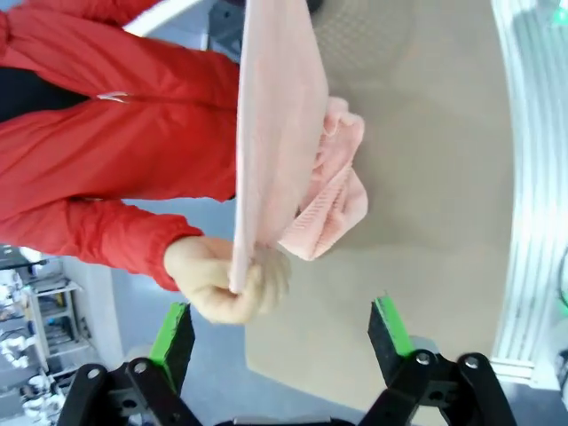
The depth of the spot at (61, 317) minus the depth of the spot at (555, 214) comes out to 3628mm.
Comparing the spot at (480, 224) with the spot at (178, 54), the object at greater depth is the spot at (178, 54).
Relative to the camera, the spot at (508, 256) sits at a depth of 460mm.
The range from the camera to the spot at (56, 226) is 464mm.
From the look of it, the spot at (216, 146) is 716mm from the camera.
